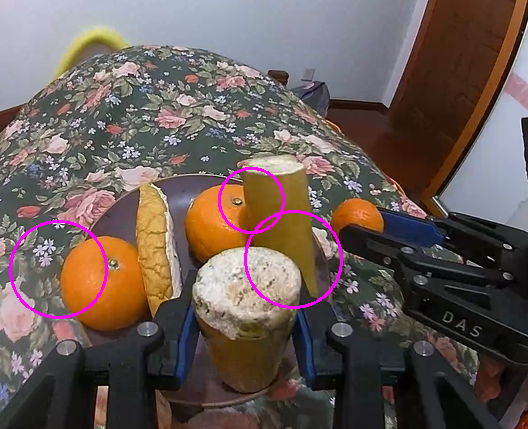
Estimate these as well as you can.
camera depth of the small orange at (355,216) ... 17.0 cm
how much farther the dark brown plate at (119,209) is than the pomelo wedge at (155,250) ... 5.5 cm
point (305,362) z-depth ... 7.3 cm
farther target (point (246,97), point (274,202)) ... Point (246,97)
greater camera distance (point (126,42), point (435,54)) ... Point (435,54)
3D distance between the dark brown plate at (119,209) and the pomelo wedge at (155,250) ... 8.3 cm
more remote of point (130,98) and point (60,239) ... Point (130,98)
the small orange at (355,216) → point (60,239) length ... 23.3 cm
